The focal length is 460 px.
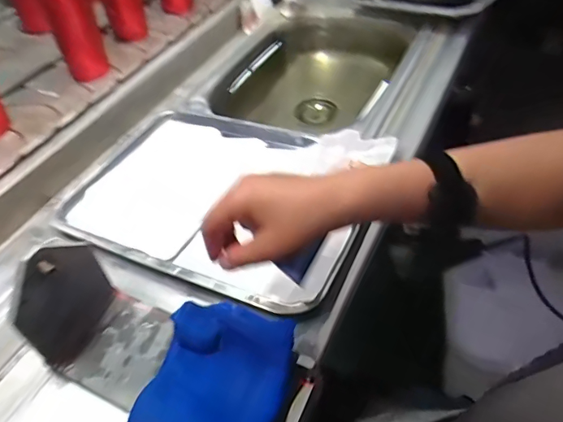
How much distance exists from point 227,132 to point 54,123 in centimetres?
28.0

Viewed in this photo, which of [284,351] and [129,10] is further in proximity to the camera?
[129,10]

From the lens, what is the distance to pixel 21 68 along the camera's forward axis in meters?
0.832

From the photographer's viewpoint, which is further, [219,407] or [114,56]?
[114,56]

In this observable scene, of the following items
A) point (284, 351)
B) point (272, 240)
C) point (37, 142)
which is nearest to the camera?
point (272, 240)

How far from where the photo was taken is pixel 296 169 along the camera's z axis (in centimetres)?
66.1

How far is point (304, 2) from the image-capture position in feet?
3.175

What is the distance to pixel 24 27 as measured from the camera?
95.1 centimetres

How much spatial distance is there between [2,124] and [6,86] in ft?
0.467

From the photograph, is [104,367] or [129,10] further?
[129,10]

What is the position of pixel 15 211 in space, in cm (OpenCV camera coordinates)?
(-36.5, 0.0, 60.0)

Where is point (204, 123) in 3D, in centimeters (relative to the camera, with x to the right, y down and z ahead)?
(-12.1, -13.6, 70.8)

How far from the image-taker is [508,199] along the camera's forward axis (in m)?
0.380

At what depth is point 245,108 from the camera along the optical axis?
1156 millimetres

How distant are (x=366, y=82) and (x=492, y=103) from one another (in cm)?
90.0

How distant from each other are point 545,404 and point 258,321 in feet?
0.783

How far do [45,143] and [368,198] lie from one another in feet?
1.769

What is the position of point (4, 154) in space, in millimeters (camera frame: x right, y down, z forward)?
(-422, -85, 663)

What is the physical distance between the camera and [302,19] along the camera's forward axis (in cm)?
97.4

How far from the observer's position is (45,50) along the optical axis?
876 millimetres

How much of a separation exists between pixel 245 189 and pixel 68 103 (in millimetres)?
529

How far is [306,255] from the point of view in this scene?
0.379 metres

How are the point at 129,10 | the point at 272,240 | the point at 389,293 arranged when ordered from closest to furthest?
the point at 272,240 → the point at 129,10 → the point at 389,293
